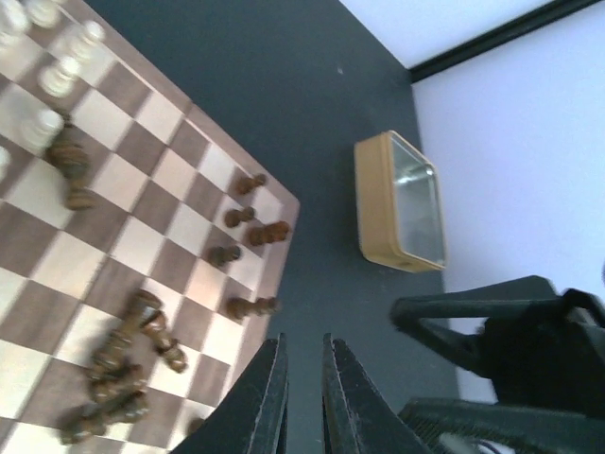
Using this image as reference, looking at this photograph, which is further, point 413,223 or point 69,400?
point 413,223

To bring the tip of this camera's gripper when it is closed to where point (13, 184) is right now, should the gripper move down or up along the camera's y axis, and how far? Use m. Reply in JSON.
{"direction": "up", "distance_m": 0.057}

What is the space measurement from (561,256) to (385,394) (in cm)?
43.2

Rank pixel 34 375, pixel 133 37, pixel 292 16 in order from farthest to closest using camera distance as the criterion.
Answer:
pixel 292 16 → pixel 133 37 → pixel 34 375

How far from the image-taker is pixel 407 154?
0.599 metres

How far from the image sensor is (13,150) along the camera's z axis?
19.7cm

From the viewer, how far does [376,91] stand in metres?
0.666

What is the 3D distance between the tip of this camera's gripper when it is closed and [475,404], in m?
0.083

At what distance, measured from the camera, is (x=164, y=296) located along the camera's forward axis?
0.816 ft

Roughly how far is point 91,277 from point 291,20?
16.63 inches

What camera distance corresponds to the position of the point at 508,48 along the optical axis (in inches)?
30.09

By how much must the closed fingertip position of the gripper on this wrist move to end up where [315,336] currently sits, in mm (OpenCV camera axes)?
(11, 83, 306)

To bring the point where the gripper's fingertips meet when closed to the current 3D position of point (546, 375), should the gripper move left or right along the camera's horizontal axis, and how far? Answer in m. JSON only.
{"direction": "right", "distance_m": 0.117}

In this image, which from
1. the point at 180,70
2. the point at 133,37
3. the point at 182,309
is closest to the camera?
the point at 182,309

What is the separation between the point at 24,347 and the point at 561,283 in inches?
30.24

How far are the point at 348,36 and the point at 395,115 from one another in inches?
6.86

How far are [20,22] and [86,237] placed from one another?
0.371ft

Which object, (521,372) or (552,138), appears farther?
(552,138)

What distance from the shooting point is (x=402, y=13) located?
27.70 inches

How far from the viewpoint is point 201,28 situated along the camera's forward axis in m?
0.355

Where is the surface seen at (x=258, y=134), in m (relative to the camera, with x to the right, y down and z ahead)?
(-0.048, -0.100, 0.391)

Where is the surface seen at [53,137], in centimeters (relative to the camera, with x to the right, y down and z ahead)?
(-14.0, -5.1, 20.4)

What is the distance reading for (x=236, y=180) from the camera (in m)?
0.320

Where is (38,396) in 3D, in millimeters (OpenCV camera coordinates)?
(-134, 84, 185)

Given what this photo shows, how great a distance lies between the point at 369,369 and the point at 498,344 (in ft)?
0.982

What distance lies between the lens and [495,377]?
0.681 ft
